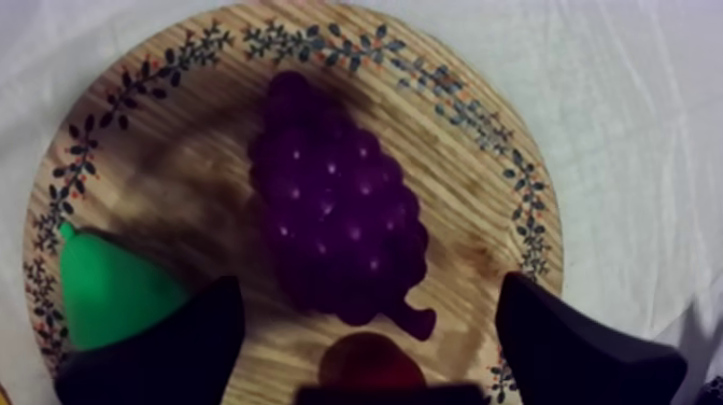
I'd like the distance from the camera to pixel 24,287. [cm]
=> 18.1
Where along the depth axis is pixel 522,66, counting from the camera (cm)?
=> 23.0
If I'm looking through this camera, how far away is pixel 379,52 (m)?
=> 0.203
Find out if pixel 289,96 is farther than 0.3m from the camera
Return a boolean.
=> False
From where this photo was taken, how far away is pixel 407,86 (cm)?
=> 21.0
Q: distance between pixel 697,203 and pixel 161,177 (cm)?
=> 41.0
